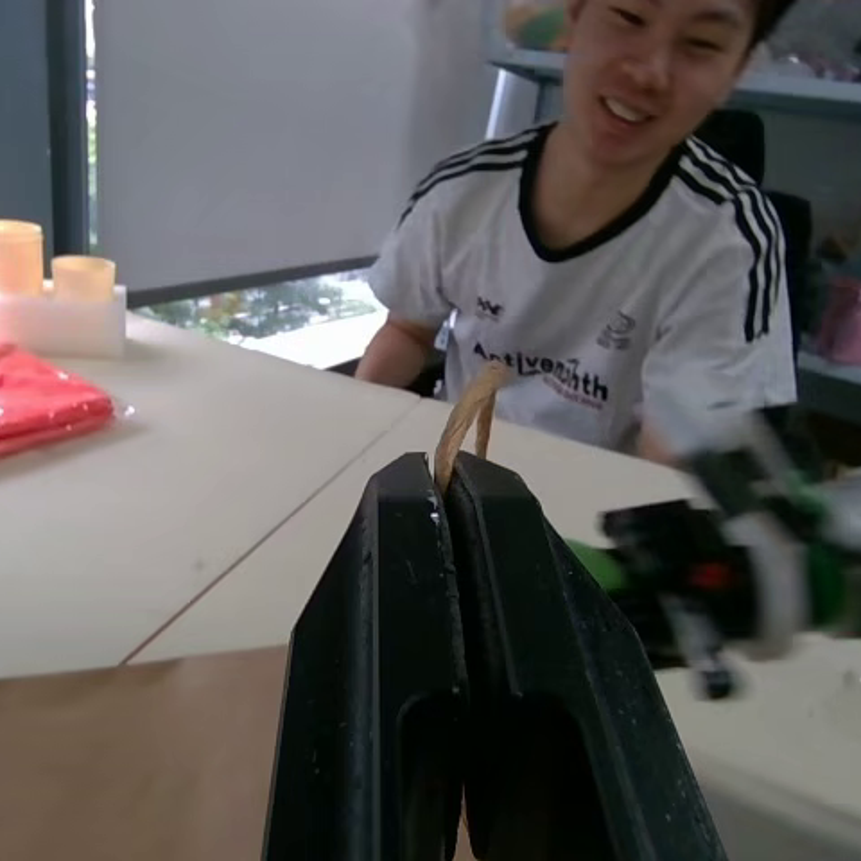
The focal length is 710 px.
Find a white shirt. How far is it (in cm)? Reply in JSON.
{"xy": [614, 271], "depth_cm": 75.9}
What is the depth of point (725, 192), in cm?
73.0
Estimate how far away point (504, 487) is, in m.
0.082
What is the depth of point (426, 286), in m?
0.928
